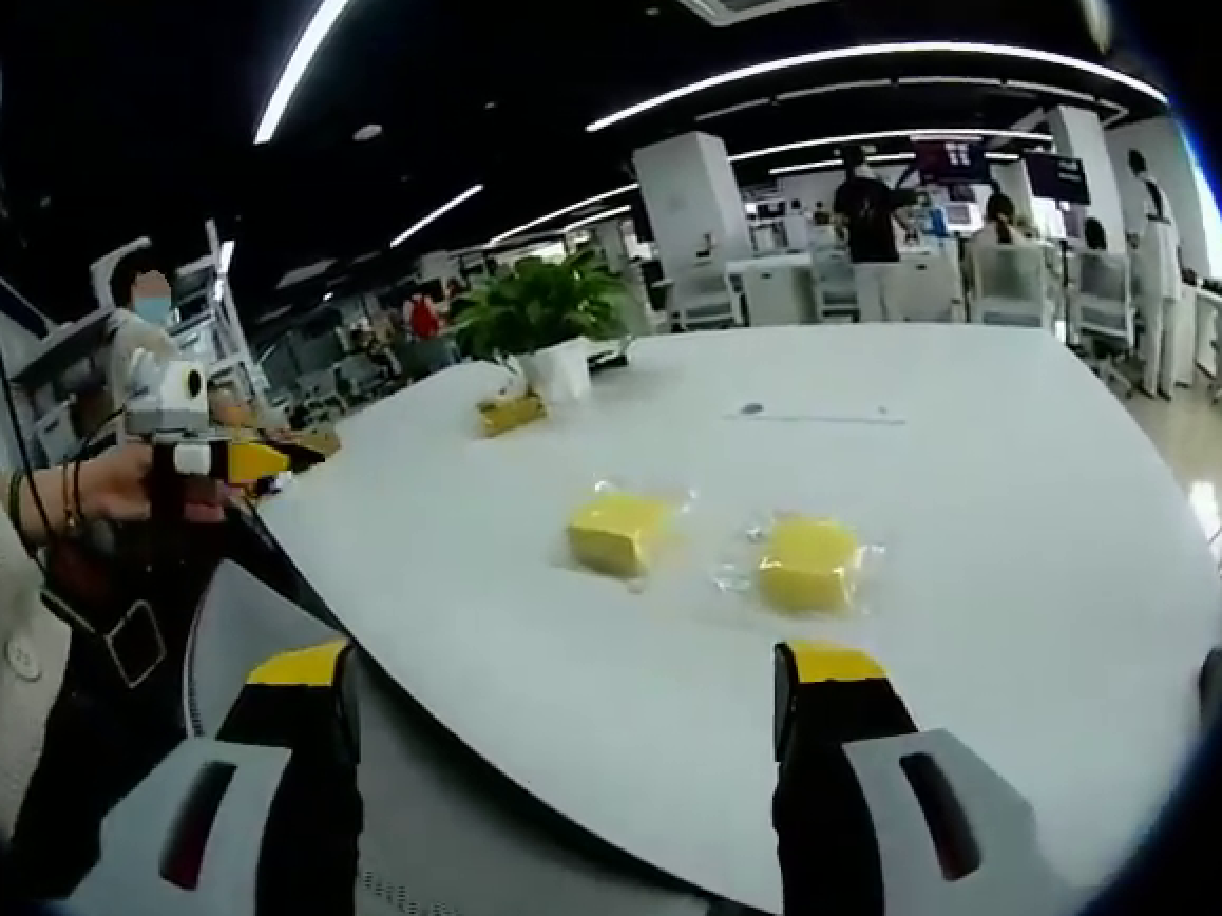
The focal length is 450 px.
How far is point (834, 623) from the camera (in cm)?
27.1
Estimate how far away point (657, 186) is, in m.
5.148
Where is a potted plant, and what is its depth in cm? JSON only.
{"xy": [535, 313], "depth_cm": 80.7}
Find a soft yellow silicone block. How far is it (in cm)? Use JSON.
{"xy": [615, 535], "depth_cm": 40.4}
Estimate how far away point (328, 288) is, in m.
5.384
